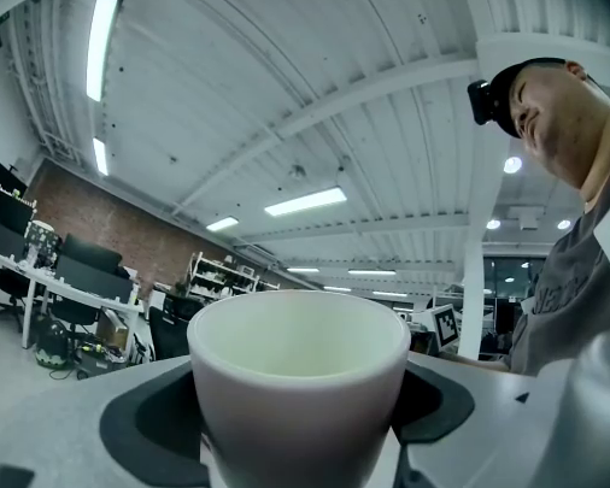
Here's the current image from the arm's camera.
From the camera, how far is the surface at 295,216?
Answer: Around 341.5 centimeters
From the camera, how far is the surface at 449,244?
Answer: Around 291.2 centimeters
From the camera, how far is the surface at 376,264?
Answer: Around 430.6 centimeters
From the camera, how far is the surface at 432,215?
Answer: Around 240.2 centimeters
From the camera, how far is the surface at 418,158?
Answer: Around 167.6 centimeters
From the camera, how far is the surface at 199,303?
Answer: Around 89.5 centimeters
